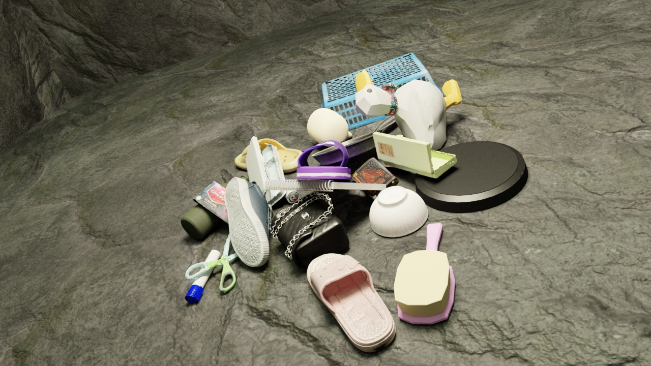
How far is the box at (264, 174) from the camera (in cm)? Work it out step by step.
Opposite edges: (254, 136), (273, 205)
Actual size across the view ≈ 18.3 cm
Apparent size = √((273 − 254)² + (205 − 136)²) = 72 px
Focal length ≈ 470 px
Distance = focal length × actual size ÷ apparent size = 470 × 18.3 ÷ 72 = 119.5 cm
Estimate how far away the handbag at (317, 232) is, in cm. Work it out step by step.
Opposite edges: (272, 236), (332, 208)
Actual size across the view ≈ 13.2 cm
Apparent size = √((332 − 272)² + (236 − 208)²) = 66 px
Distance = focal length × actual size ÷ apparent size = 470 × 13.2 ÷ 66 = 94.0 cm
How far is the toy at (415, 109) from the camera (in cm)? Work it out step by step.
Opposite edges: (356, 89), (461, 101)
Actual size across the view ≈ 25.7 cm
Apparent size = √((461 − 356)² + (101 − 89)²) = 106 px
Distance = focal length × actual size ÷ apparent size = 470 × 25.7 ÷ 106 = 114.0 cm
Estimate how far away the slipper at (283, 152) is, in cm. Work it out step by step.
Opposite edges: (234, 158), (297, 163)
Actual size across the view ≈ 17.8 cm
Apparent size = √((297 − 234)² + (163 − 158)²) = 63 px
Distance = focal length × actual size ÷ apparent size = 470 × 17.8 ÷ 63 = 132.8 cm
